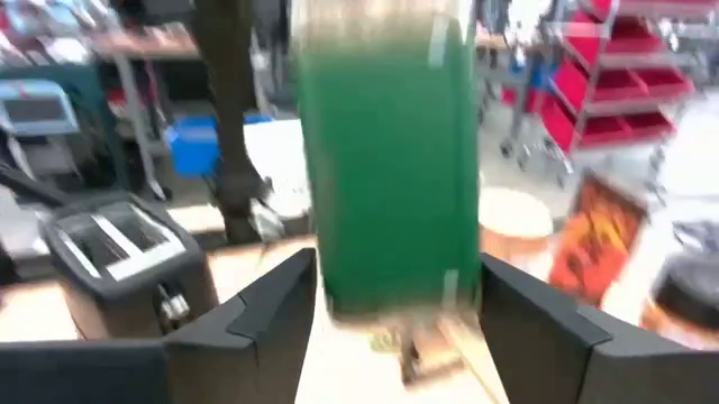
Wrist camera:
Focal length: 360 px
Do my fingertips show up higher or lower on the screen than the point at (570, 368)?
higher

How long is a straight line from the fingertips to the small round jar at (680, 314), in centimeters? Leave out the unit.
21

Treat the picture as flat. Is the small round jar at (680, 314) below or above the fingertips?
below

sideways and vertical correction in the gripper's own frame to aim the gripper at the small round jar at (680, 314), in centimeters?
18 right, 8 down

